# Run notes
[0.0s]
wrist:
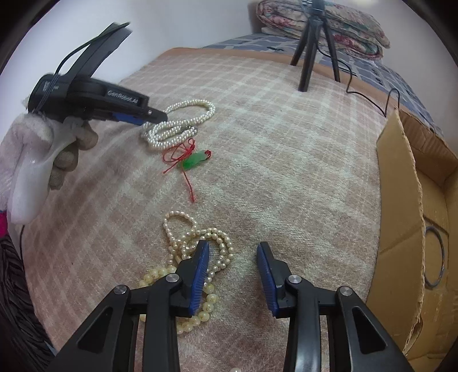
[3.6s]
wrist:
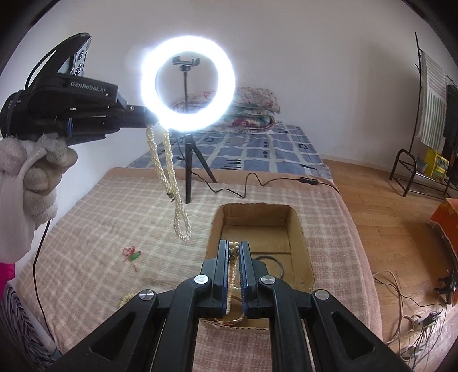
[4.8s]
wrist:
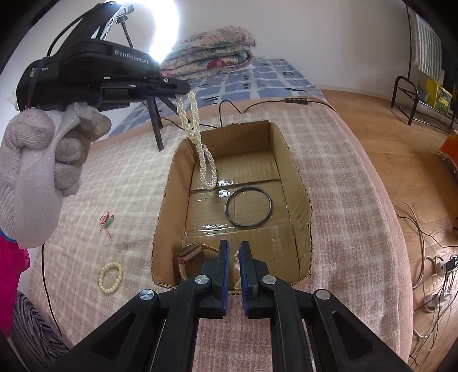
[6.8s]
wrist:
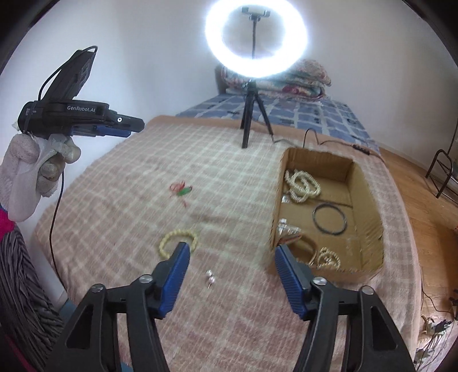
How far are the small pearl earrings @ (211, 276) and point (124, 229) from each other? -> 19.6 centimetres
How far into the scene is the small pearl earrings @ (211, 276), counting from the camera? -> 22.9 centimetres
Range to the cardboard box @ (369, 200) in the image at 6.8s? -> 23.9 centimetres
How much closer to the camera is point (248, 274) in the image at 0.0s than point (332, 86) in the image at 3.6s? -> 103.7 centimetres
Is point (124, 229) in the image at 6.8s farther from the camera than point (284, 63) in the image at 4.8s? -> no
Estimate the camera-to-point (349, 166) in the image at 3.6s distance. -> 147.9 centimetres
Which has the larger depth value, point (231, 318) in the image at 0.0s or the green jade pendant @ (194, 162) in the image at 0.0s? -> the green jade pendant @ (194, 162) in the image at 0.0s
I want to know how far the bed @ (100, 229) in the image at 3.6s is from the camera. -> 41.4 centimetres
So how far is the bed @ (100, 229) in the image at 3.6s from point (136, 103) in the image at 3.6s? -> 74.2 centimetres
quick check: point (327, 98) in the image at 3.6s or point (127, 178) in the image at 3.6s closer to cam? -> point (127, 178) in the image at 3.6s
